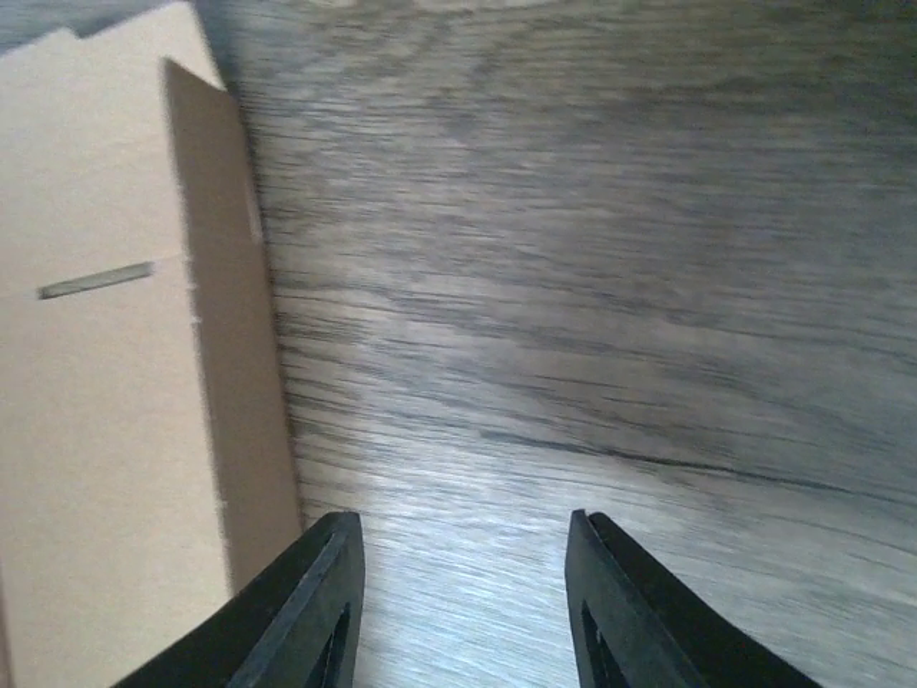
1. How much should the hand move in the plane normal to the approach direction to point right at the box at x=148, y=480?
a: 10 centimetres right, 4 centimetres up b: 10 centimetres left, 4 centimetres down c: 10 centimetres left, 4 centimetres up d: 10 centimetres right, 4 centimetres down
b: 10 centimetres left, 4 centimetres down
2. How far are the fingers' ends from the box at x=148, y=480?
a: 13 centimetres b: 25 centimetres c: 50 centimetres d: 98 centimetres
a: 13 centimetres
